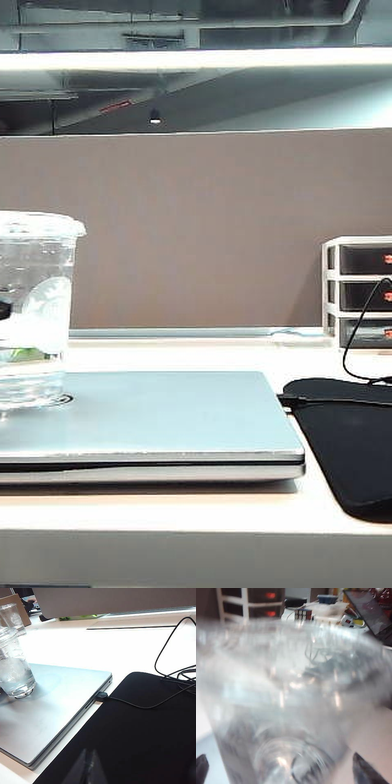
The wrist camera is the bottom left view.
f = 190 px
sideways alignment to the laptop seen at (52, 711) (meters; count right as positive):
-0.09
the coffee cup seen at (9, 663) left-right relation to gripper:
left
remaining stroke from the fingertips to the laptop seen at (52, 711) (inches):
7
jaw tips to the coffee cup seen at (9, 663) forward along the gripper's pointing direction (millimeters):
261
